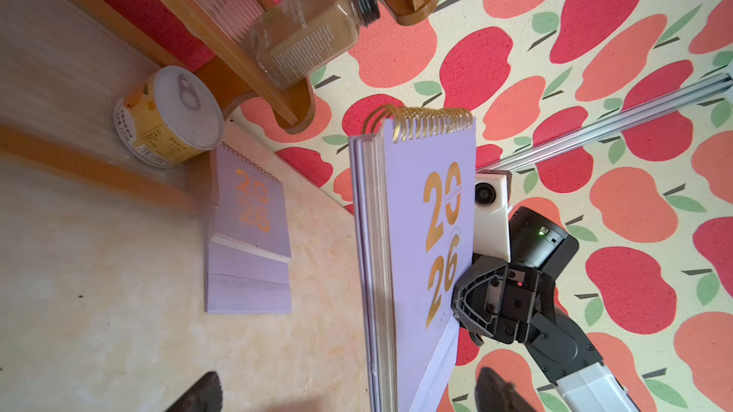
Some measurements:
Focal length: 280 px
Is the lilac cover at x=419, y=156 right of the gripper or left of it?
right

How far is it, along the gripper's heading, from the fingertips to the lilac cover at x=419, y=156? Measure in inches.
2.1

The lilac cover at x=419, y=156: does the gripper go up or down in its camera picture to point straight at it?
up

